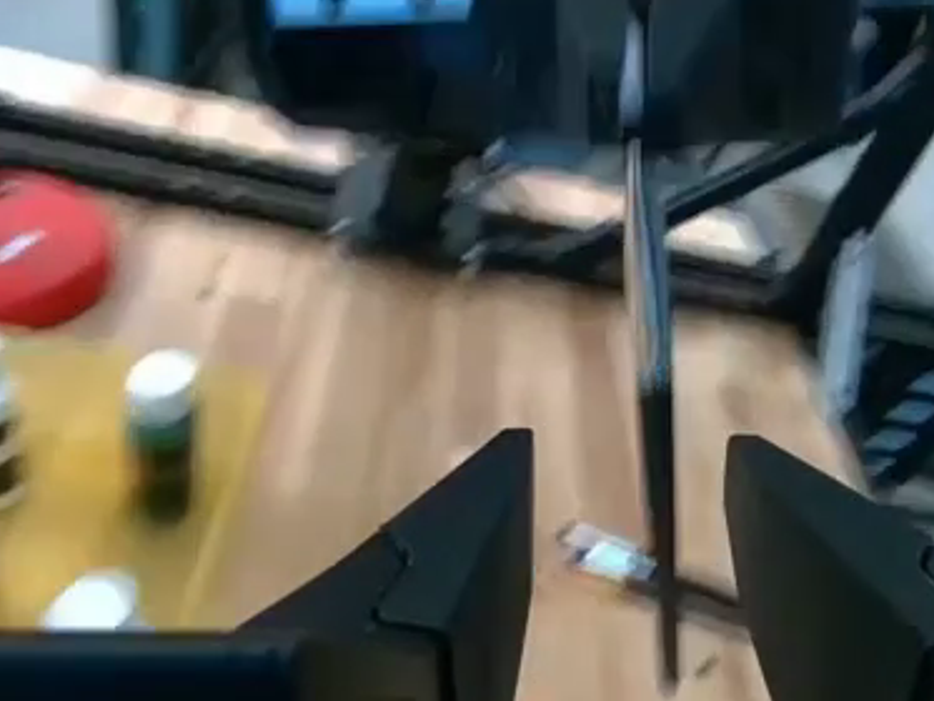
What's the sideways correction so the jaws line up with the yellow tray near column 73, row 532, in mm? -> left: 263 mm
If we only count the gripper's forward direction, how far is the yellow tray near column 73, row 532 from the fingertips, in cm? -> approximately 26.0 cm
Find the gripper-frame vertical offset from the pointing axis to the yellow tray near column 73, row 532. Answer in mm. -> down: 179 mm
